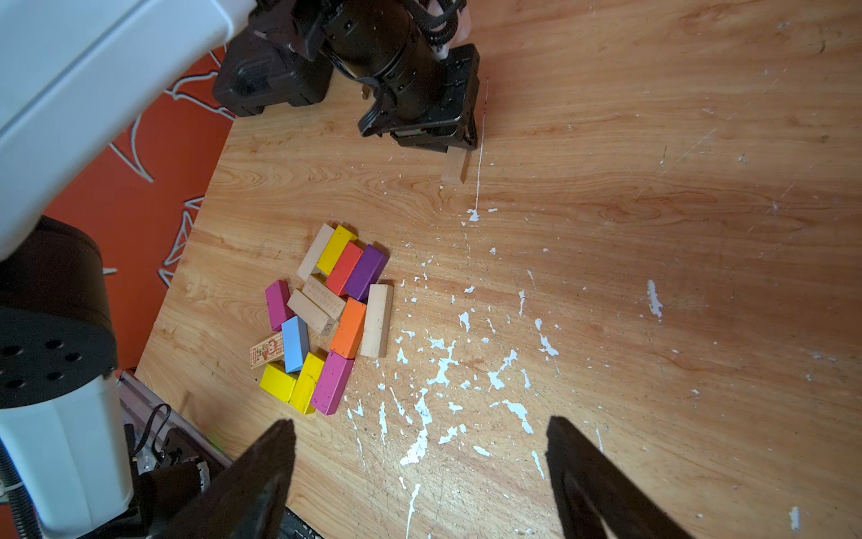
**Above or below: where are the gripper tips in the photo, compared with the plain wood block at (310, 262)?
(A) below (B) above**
(A)

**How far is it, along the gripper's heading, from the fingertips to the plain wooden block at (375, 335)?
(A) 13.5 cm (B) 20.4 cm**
(B)

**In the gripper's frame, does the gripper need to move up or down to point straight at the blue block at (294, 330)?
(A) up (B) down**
(B)

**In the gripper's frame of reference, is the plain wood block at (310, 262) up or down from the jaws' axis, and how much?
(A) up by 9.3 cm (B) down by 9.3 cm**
(B)

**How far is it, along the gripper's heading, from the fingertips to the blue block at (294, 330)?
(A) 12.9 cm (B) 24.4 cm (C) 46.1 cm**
(B)

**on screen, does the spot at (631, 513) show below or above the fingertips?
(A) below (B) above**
(A)

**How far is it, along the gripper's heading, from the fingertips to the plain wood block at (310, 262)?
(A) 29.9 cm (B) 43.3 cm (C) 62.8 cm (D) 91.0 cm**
(A)

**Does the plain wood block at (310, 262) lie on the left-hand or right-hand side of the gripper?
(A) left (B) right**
(A)

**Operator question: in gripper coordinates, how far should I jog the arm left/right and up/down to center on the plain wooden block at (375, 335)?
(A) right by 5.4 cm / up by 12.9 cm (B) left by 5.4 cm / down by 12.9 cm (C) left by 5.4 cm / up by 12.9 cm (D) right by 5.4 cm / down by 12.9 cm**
(B)

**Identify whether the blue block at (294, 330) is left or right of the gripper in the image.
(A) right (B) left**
(B)

